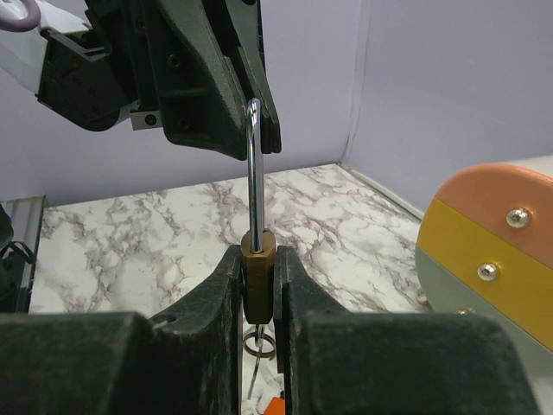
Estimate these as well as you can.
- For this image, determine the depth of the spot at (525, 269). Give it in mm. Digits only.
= 357
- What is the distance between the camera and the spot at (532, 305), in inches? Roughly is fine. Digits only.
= 14
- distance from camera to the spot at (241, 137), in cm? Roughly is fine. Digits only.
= 12
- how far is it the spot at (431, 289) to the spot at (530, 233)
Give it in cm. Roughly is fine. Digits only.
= 16
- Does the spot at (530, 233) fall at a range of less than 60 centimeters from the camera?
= yes
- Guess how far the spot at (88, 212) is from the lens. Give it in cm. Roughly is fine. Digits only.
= 67
